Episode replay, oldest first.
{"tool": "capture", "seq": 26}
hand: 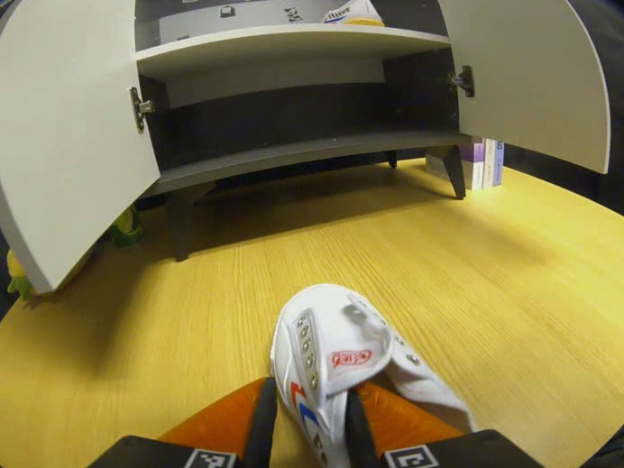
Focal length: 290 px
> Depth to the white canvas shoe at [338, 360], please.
0.145m
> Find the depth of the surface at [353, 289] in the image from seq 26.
0.279m
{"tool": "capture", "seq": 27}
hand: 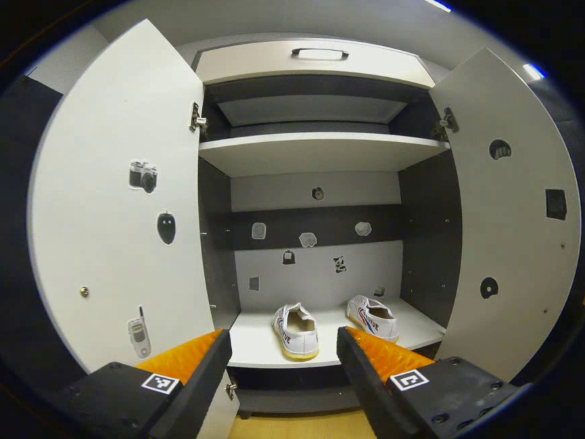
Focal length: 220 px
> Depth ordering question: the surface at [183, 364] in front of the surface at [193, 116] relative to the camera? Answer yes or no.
yes
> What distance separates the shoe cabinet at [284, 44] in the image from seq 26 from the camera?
0.338m
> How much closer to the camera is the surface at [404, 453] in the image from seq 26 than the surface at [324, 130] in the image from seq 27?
0.521m
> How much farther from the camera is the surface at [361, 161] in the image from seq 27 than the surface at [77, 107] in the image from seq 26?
0.355m
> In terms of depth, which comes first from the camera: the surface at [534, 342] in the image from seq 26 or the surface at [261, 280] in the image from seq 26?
the surface at [534, 342] in the image from seq 26
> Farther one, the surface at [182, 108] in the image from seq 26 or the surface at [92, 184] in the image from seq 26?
the surface at [182, 108] in the image from seq 26
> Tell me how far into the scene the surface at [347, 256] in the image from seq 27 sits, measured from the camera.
0.600m
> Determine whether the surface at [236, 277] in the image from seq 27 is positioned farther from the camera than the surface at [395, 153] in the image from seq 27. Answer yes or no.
yes
